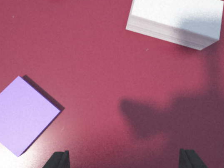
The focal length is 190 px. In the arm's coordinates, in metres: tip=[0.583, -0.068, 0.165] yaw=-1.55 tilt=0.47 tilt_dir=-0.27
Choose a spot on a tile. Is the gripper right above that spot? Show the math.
Tile: at (22, 116)
Spot straight below the gripper: (111, 134)
Offset right in the image ~ -0.095 m
Offset up in the image ~ 0.023 m
Image right, in the arm's axes = (cos(yaw), sin(yaw)) = (cos(-1.55), sin(-1.55)) = (0.021, -1.000)
Image up, in the arm's axes = (-sin(yaw), cos(yaw)) = (1.000, 0.021)
Move = offset right * image right + offset up * image up = -0.095 * (0.021, -1.000) + 0.023 * (1.000, 0.021) = (0.021, 0.095) m
Target = tip + move = (0.583, -0.068) + (0.021, 0.095) = (0.604, 0.027) m
Distance to move = sqrt(0.021**2 + 0.095**2) = 0.097 m
Lined up (within 0.02 m)? 0.097 >= 0.02, so no
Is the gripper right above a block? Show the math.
Block: at (175, 14)
Spot straight below the gripper: (111, 134)
Offset right in the image ~ 0.069 m
Offset up in the image ~ 0.135 m
Image right, in the arm's axes = (cos(yaw), sin(yaw)) = (cos(-1.55), sin(-1.55)) = (0.021, -1.000)
Image up, in the arm's axes = (-sin(yaw), cos(yaw)) = (1.000, 0.021)
Move = offset right * image right + offset up * image up = 0.069 * (0.021, -1.000) + 0.135 * (1.000, 0.021) = (0.136, -0.066) m
Target = tip + move = (0.583, -0.068) + (0.136, -0.066) = (0.719, -0.134) m
Distance to move = sqrt(0.136**2 + (-0.066)**2) = 0.151 m
Lined up (within 0.02 m)? 0.151 >= 0.02, so no
